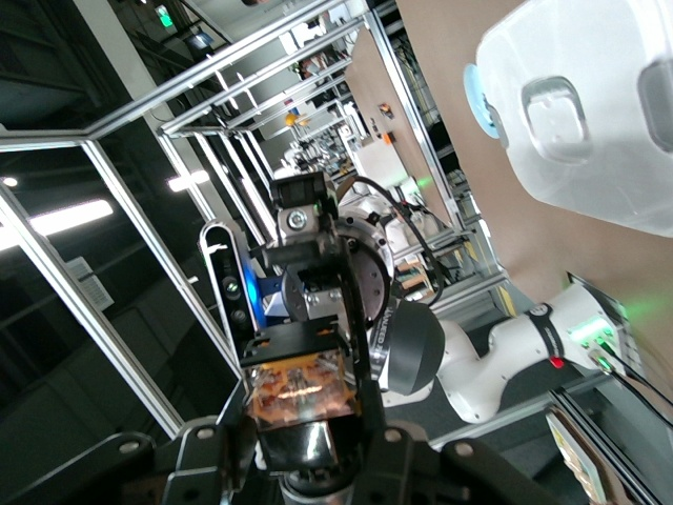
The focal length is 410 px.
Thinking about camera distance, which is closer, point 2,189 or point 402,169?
point 2,189

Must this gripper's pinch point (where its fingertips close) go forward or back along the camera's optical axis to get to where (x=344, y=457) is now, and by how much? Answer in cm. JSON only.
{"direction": "back", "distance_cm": 3.0}

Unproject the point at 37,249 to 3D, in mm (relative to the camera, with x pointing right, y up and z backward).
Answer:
(-733, 10, -979)

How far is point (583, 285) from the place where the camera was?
35.40 inches

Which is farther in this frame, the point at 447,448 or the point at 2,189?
the point at 2,189

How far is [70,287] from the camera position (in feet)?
3.35

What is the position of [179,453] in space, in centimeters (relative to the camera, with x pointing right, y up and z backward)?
(-4.4, -5.5, -11.0)

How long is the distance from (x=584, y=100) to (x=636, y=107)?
0.197ft

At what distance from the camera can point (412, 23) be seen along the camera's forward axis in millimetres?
1270

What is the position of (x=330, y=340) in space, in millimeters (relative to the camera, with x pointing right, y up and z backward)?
(-3, -29, -135)

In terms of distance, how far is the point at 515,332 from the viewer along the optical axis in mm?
892

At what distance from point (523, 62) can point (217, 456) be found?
47.1 centimetres

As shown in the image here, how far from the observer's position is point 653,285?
660 millimetres

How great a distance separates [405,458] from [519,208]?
1.12 meters

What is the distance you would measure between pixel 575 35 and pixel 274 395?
1.234 feet

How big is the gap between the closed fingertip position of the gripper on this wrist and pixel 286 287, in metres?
0.06

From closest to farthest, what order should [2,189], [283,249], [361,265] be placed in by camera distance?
[283,249] → [361,265] → [2,189]

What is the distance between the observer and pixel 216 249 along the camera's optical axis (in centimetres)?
17.1

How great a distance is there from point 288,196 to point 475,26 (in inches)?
33.87

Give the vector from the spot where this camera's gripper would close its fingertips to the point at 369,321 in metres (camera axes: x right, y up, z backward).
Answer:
(0.033, 0.012, -0.128)

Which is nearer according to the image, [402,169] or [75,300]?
[75,300]

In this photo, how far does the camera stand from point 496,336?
3.005ft

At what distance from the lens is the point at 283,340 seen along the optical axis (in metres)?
0.14

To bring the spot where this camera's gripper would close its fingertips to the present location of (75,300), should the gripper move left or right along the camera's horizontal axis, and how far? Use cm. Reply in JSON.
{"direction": "left", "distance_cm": 66.2}

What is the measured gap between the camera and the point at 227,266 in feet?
0.57

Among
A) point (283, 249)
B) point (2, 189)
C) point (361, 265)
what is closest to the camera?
point (283, 249)

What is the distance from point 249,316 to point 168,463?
72 millimetres
